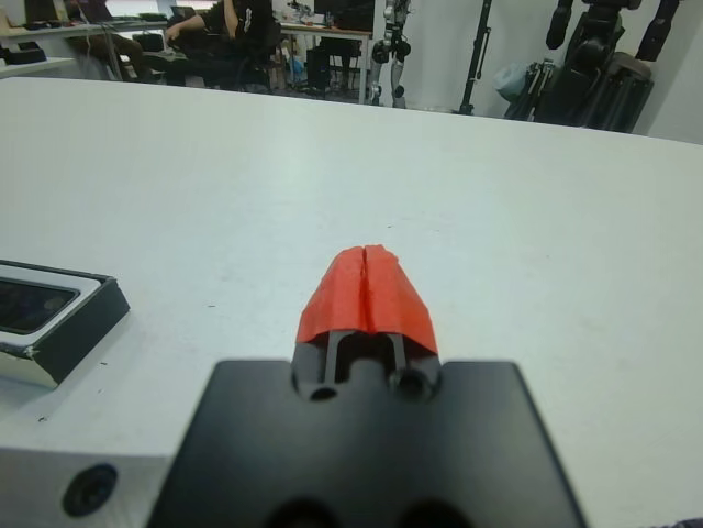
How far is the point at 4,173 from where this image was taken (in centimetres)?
27.8

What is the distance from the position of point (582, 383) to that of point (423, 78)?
3.346 metres

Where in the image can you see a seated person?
(220, 26)

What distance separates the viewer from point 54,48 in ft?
6.535

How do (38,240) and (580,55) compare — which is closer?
(38,240)

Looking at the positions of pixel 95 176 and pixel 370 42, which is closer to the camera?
pixel 95 176

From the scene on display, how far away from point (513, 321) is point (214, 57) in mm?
2801

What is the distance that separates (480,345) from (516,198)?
0.213 meters

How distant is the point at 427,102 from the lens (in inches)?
118.19

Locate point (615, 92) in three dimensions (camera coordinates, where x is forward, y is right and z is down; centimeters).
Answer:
(271.7, 213.9, -162.0)

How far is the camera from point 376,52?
2658mm

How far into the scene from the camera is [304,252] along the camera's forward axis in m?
0.216

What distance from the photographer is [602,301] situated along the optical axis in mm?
199

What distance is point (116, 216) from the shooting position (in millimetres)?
233

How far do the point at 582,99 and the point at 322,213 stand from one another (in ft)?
7.497

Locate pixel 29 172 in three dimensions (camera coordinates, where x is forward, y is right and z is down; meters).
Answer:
(0.280, -0.294, -0.099)

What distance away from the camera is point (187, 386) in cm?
13.3

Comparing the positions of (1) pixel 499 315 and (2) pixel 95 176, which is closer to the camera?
(1) pixel 499 315
